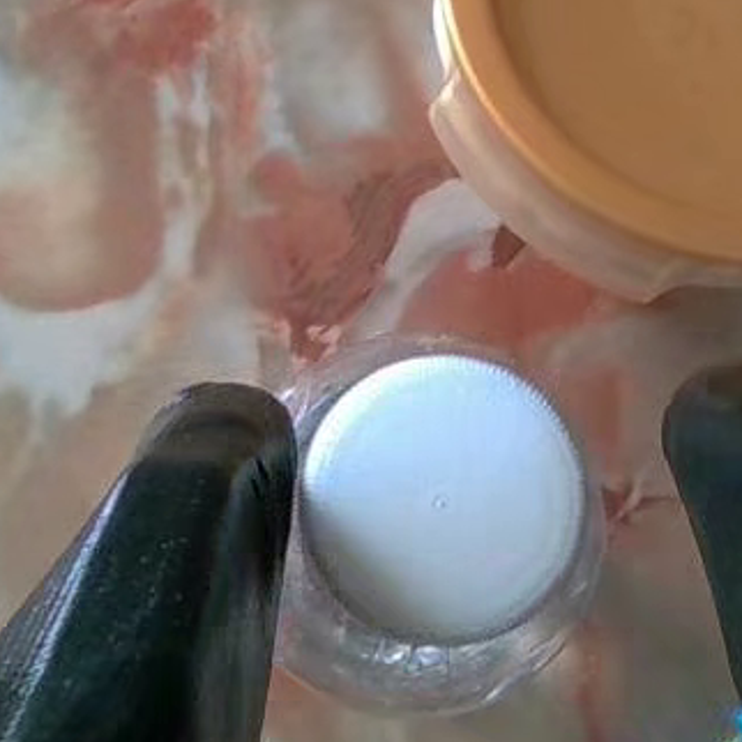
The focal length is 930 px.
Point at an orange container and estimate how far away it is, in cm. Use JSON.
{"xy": [731, 35], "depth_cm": 19.1}
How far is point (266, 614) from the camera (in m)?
0.088
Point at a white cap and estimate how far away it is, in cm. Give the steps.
Pixel: (441, 478)
Endpoints: (300, 497), (584, 497)
Size in the image = 584 - 300 = 284 px
Physical size ≈ 2.8 cm
Depth = focal length × physical size / size in the image = 930 × 2.8 / 284 = 9.2 cm
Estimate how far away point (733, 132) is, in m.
0.185
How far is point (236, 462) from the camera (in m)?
0.083
